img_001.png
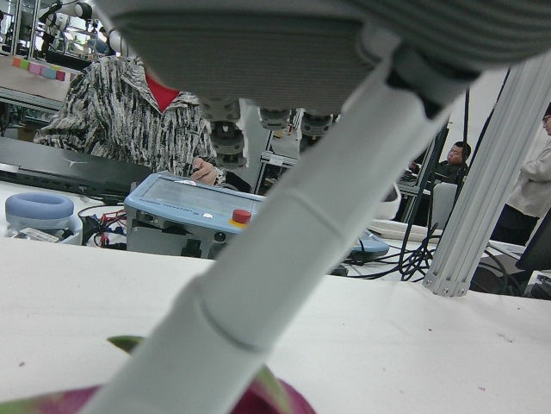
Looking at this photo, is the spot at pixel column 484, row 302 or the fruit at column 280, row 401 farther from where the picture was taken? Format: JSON {"estimate": "spot at pixel column 484, row 302"}
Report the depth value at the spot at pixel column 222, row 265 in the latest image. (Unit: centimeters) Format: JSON {"estimate_cm": 7.9}
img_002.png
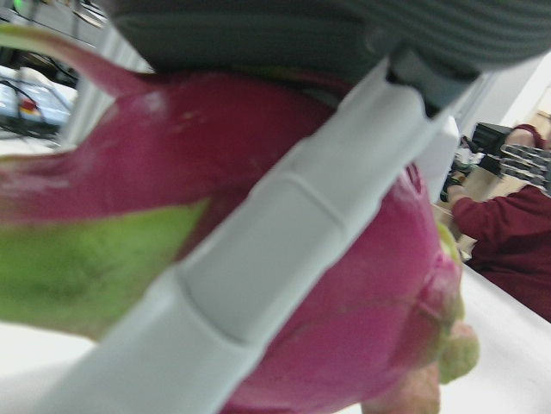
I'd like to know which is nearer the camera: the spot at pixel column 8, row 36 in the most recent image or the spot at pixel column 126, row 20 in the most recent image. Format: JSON {"estimate": "spot at pixel column 126, row 20 in the most recent image"}
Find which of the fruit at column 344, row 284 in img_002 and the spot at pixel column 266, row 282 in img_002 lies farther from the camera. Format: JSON {"estimate": "fruit at column 344, row 284 in img_002"}
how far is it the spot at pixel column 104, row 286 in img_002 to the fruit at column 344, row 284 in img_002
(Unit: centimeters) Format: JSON {"estimate_cm": 5.6}
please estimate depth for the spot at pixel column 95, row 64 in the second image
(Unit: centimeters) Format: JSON {"estimate_cm": 10.8}
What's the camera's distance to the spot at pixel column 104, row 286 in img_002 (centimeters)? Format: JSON {"estimate_cm": 8.9}
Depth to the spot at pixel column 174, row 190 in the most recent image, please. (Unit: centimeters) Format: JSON {"estimate_cm": 8.9}
